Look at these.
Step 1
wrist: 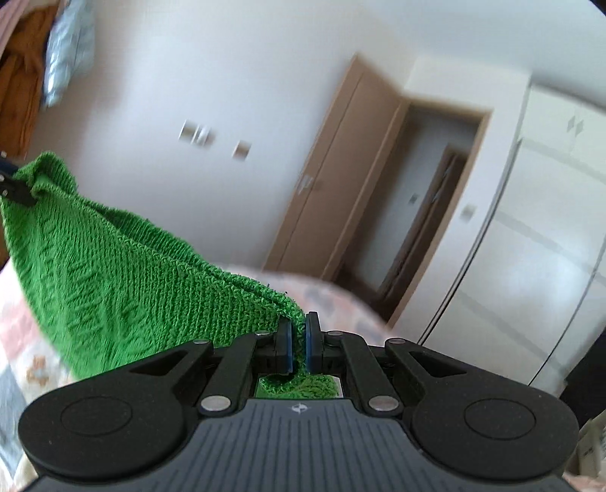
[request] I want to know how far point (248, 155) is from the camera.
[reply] approx. 1.69 meters
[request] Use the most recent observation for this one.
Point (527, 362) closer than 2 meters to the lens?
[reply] yep
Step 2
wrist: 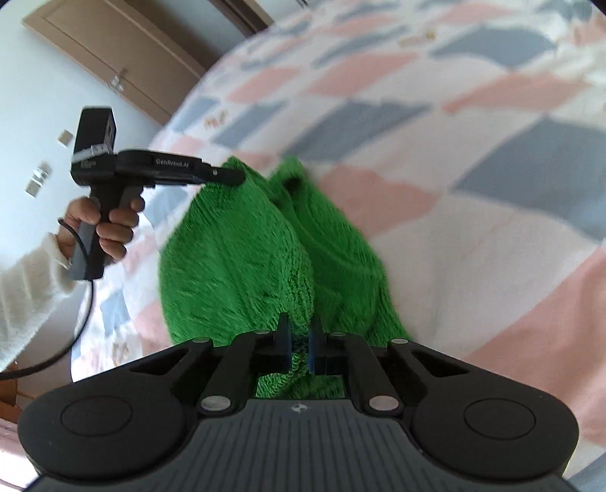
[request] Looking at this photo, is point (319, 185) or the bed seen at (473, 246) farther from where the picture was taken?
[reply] point (319, 185)
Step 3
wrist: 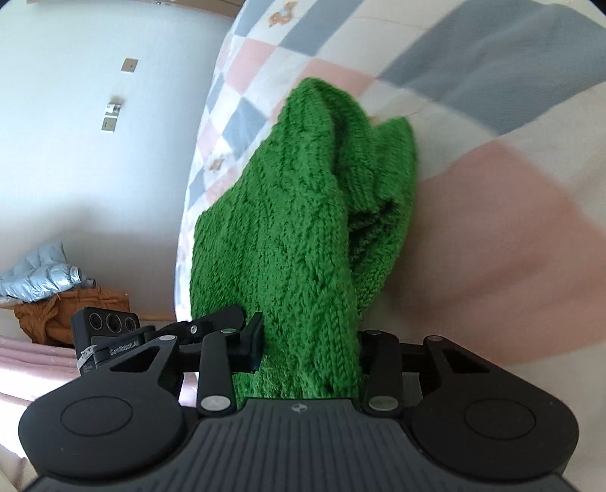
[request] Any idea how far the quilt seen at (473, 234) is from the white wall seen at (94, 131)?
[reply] approx. 1.79 meters
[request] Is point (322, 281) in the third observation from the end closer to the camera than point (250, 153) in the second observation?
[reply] nope
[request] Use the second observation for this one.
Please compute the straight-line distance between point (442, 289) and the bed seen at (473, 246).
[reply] approx. 0.04 meters
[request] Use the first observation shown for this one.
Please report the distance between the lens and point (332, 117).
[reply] approx. 1.75 meters
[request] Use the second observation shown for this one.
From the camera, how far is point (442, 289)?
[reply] approx. 0.18 meters
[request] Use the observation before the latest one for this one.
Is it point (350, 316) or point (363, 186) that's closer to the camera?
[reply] point (350, 316)
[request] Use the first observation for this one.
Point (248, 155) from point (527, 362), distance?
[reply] approx. 2.20 meters
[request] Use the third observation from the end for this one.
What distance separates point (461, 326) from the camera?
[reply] approx. 1.64 meters
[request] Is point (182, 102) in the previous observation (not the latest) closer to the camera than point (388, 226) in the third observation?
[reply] nope
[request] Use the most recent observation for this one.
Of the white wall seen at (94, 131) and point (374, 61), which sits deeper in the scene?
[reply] the white wall seen at (94, 131)
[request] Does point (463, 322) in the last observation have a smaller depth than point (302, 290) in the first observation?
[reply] yep
